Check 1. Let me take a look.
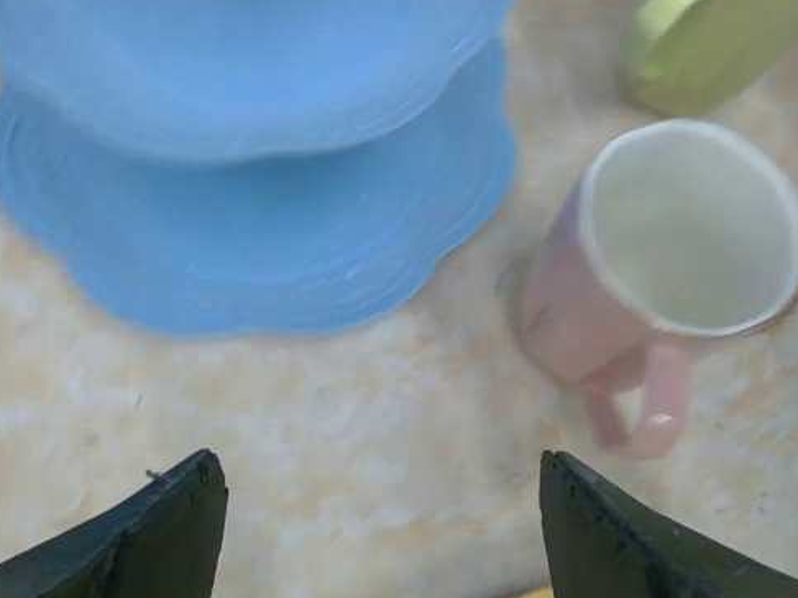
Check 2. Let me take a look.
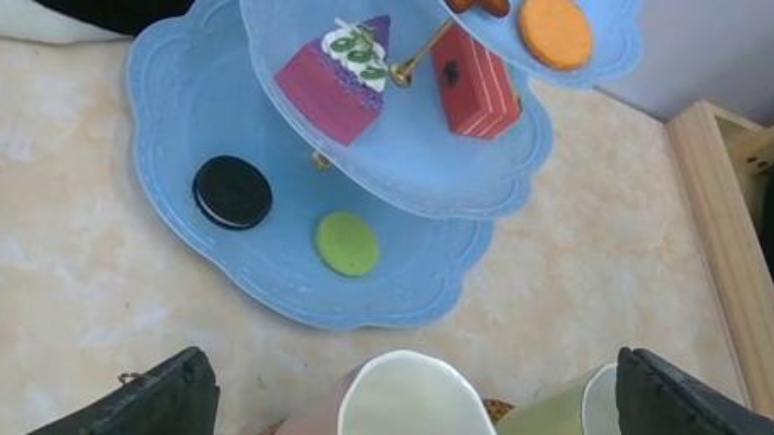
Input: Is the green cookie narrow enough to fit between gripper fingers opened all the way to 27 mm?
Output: no
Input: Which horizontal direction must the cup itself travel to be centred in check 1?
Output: left
